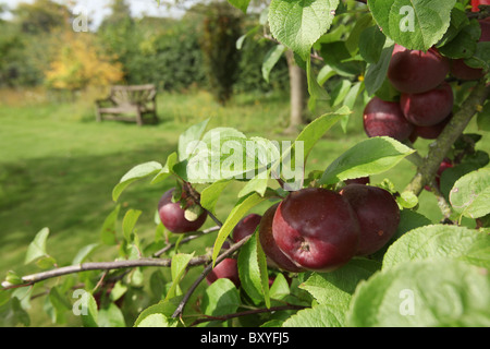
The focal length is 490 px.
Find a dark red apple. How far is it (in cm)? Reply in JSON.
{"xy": [316, 229], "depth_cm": 36.0}
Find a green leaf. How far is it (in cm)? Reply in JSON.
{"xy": [366, 159], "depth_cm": 36.4}
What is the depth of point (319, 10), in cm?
37.9
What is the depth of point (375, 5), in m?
0.368
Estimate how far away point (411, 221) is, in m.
0.414
